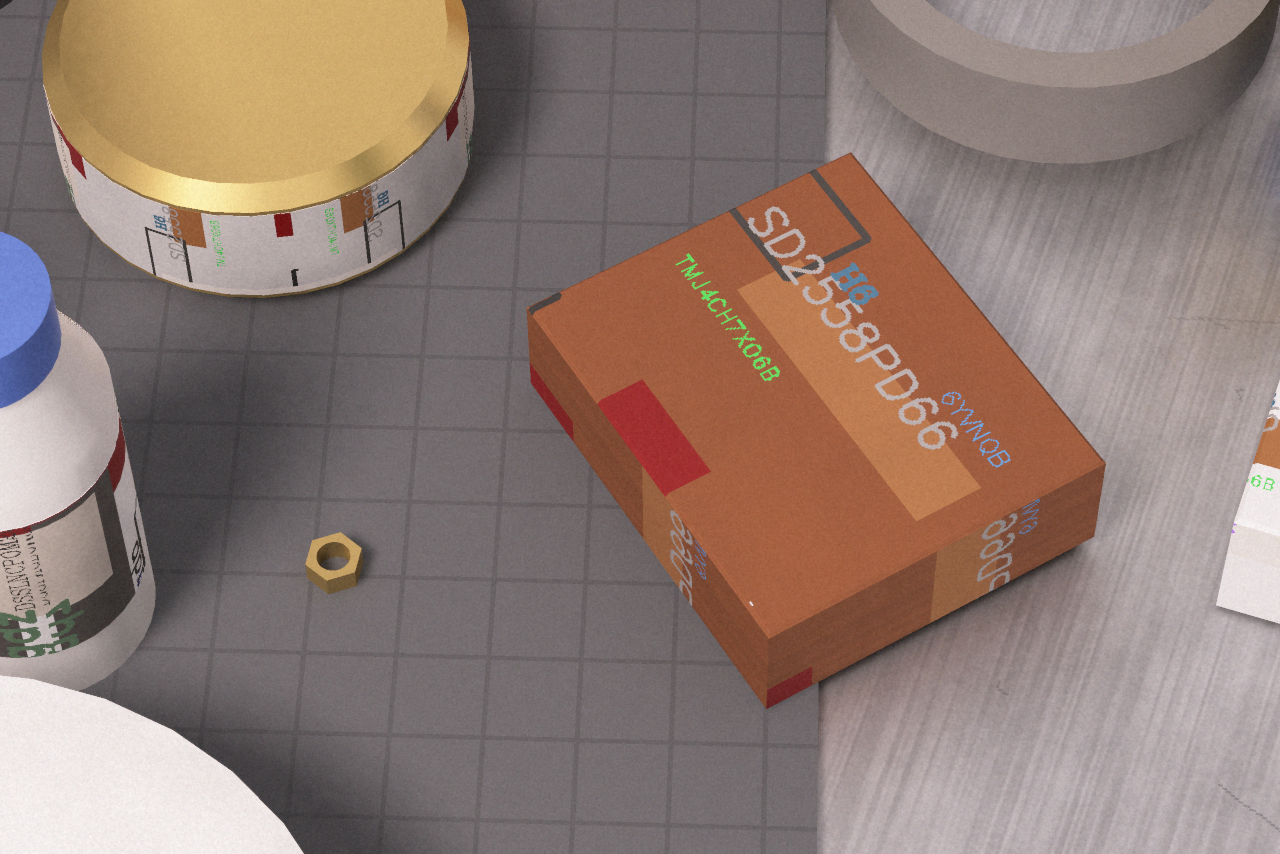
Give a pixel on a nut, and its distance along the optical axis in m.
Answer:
(330, 550), 0.711 m

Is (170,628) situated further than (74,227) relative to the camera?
No

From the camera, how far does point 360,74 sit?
736 millimetres

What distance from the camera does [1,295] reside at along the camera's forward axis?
63.0 centimetres

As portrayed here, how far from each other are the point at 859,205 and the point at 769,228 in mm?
18

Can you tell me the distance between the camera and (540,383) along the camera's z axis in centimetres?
72.9

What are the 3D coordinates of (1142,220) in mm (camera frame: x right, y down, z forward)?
(102, -42, 761)

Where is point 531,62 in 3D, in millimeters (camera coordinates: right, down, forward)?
(-23, -76, 784)

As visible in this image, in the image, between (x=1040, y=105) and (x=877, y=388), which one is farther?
(x=1040, y=105)

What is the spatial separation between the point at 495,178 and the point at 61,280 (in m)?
0.090

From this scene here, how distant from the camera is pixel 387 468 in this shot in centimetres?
72.4

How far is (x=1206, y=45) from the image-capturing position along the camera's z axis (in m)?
0.756

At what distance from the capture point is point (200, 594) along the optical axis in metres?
0.708

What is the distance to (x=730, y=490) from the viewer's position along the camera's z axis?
689 millimetres

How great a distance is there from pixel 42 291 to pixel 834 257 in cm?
16.5

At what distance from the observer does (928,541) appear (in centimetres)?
68.2

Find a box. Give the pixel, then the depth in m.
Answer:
[812, 426], 0.697 m

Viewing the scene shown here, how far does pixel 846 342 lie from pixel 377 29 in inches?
4.56
